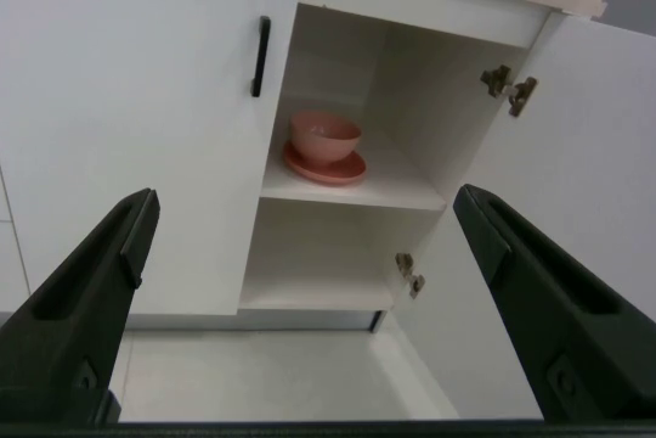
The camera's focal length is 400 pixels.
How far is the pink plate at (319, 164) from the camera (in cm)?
75.1
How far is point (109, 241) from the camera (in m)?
0.10
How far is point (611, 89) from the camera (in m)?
0.49
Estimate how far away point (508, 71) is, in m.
0.63
